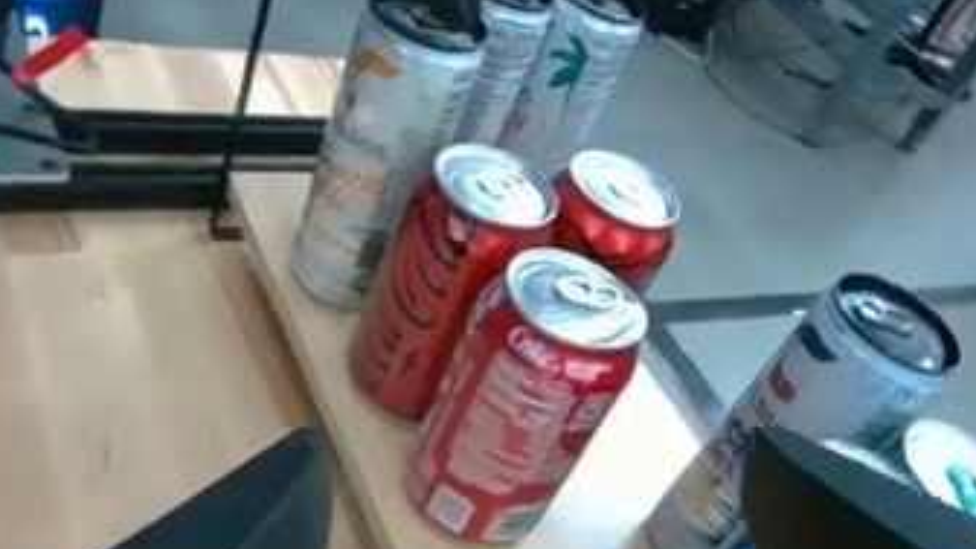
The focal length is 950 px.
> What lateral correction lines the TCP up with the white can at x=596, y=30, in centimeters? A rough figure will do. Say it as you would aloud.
right five centimetres
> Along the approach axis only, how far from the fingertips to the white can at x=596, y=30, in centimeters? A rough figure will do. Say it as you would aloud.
forty-one centimetres
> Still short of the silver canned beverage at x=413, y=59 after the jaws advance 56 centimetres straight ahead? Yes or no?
no
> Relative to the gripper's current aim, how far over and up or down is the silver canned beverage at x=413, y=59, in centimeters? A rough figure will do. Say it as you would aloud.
left three centimetres, up one centimetre
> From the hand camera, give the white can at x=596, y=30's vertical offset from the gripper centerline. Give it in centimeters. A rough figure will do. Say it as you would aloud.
up two centimetres
